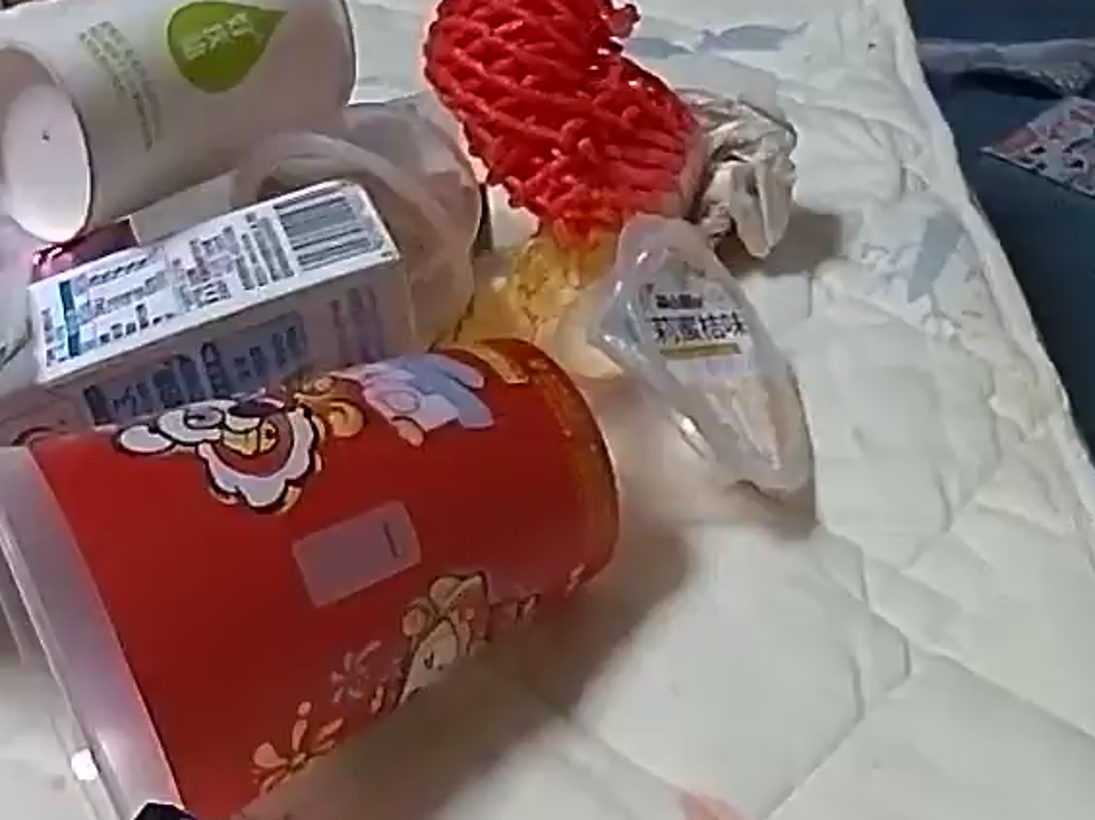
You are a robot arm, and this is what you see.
[request] Moving sideways at a steady speed, the red printed plastic cup at x=333, y=569 would exit the picture quickest by heading which way, right or left?
[reply] left
[request] Would the right arm have the shorter reach to the white paper cup at x=169, y=86, if arms stood at the photo's left and right edges?
[reply] no
[request] If you counted objects on each side of the photo's vertical midline, which side's count, left or right, would include the white-and-blue carton at x=217, y=327?
[reply] left
[request] Compared with the white paper cup at x=169, y=86, does the red printed plastic cup at x=333, y=569 have more room between it and the photo's bottom edge?
[reply] no
